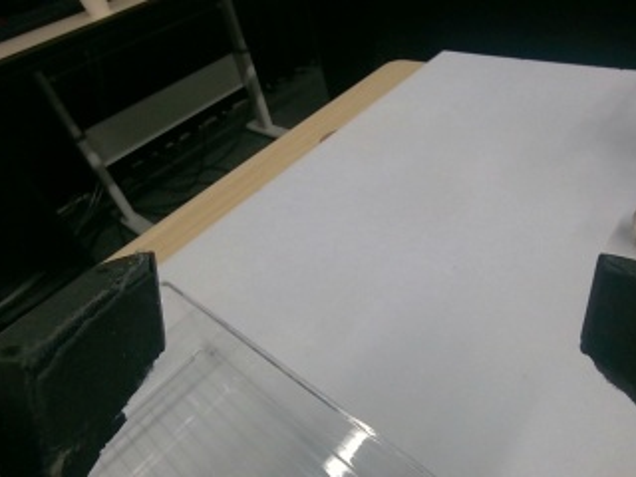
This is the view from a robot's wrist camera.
Pixel (591, 94): more than 100 centimeters from the lens or not?
Options: Yes | No
No
Distance from camera to pixel (392, 416): does it exceed 60 centimeters?
Options: Yes | No
No
Tell me the distance from the camera to pixel (263, 191).
Options: 33.4 centimeters | 22.1 centimeters | 50.6 centimeters | 76.6 centimeters
50.6 centimeters
